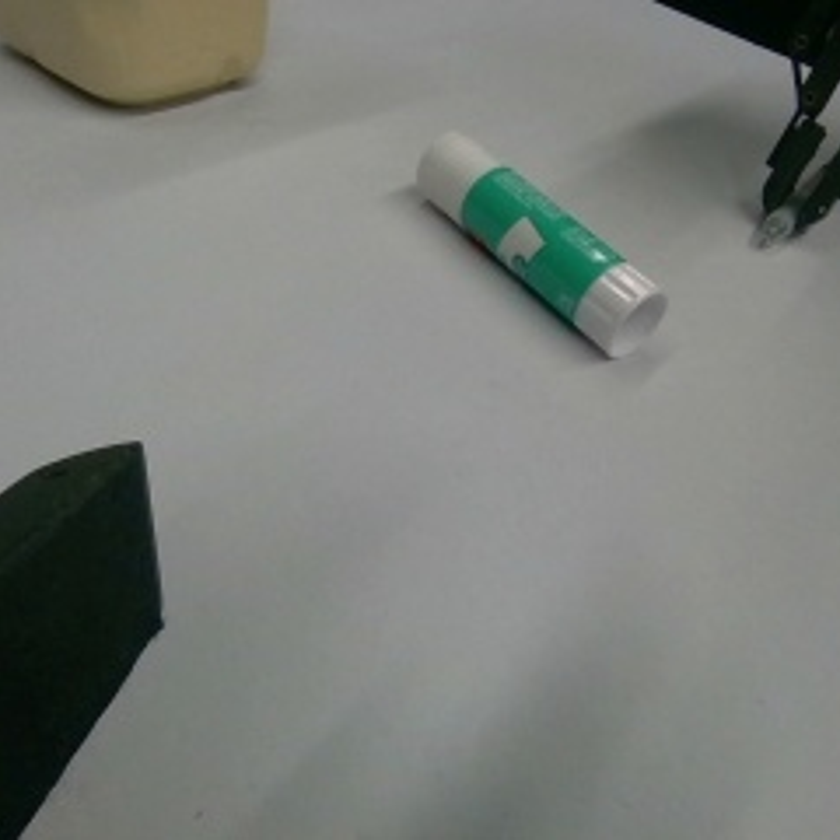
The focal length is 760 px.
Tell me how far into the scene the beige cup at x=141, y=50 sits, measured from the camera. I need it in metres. Approximately 0.256 metres.
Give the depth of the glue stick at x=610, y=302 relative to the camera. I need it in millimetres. Looks like 220 millimetres.
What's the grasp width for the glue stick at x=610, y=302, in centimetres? 2.2 centimetres
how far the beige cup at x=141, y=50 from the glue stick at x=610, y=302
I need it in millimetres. Straight line: 181 millimetres.
